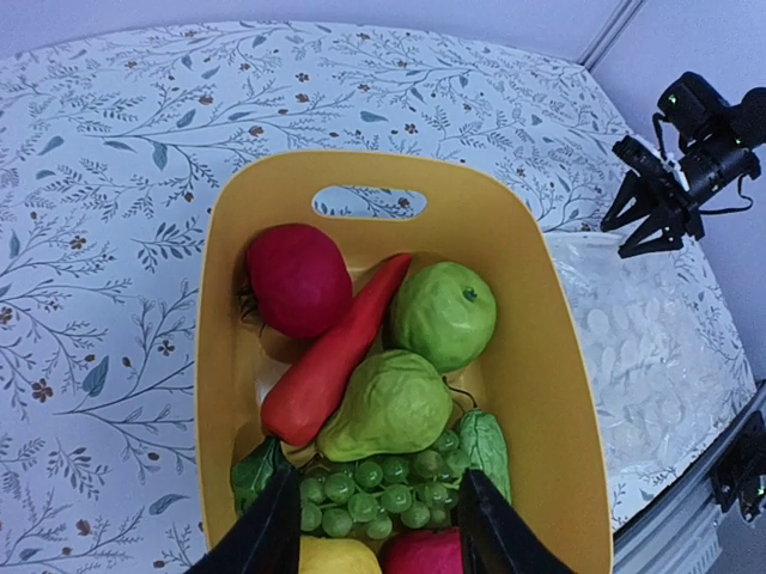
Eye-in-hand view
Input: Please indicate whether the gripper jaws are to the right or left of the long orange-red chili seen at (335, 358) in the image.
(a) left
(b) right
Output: b
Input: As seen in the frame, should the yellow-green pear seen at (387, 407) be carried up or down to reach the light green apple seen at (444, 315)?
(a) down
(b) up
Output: b
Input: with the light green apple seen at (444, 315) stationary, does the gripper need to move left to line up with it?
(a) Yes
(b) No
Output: b
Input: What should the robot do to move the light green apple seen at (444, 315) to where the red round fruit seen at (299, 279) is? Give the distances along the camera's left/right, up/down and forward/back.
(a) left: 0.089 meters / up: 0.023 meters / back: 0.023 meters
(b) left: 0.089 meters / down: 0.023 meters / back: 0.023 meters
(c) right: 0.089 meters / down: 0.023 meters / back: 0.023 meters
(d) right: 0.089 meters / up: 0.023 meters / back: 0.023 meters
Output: a
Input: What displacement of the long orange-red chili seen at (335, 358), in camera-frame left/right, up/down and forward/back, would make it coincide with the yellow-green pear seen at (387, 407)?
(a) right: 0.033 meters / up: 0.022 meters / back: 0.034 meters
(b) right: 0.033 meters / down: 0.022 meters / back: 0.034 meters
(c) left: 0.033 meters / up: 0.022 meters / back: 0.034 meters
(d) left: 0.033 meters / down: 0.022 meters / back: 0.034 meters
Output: b
